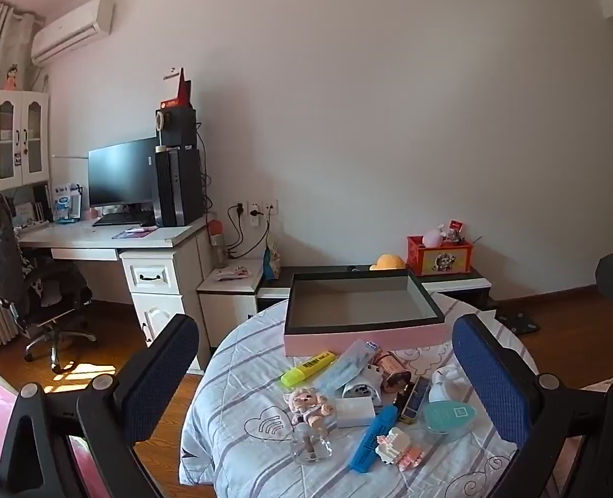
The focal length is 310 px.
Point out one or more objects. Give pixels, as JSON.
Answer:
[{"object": "pink box", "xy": [363, 341]}]

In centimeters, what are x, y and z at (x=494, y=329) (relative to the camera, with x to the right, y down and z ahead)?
(36.7, 16.7, 50.9)

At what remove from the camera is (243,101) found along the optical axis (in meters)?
1.53

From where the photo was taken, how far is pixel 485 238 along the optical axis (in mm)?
1680

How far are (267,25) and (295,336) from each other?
5.521 feet

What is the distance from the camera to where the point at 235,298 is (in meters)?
1.43

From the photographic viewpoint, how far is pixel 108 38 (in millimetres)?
1417

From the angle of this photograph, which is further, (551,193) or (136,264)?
(551,193)

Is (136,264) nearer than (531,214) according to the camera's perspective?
Yes

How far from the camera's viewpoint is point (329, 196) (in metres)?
1.66

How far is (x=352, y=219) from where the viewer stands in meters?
1.69

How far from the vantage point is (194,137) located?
1481 millimetres

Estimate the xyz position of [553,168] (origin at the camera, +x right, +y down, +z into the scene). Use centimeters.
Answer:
(165.6, -51.3, 151.5)

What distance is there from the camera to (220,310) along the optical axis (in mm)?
1462

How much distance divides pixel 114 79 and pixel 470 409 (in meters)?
2.32

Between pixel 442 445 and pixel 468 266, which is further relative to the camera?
pixel 468 266

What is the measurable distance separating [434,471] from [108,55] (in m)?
2.48

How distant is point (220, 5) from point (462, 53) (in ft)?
4.90
